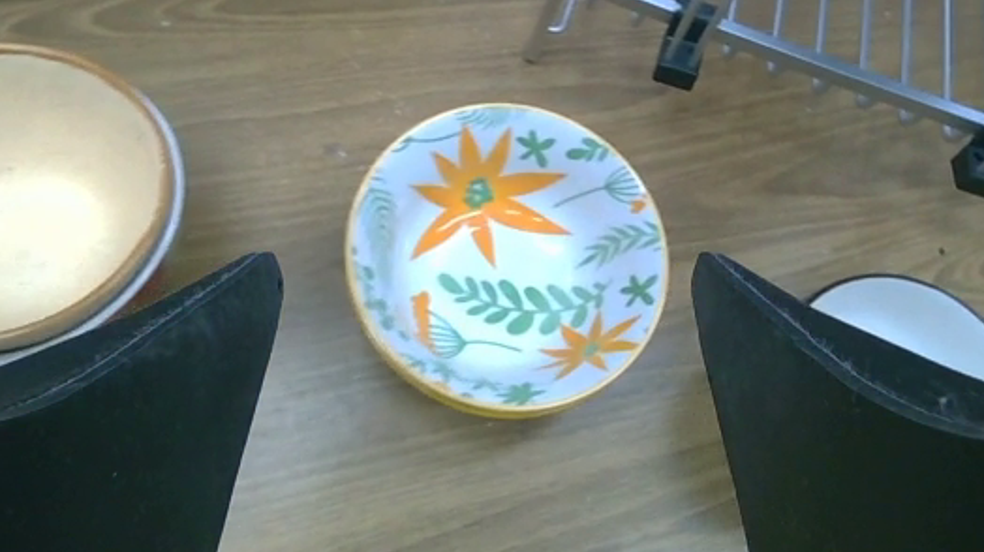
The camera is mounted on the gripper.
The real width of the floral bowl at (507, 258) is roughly 12.0cm.
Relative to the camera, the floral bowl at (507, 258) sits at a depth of 31.8cm.
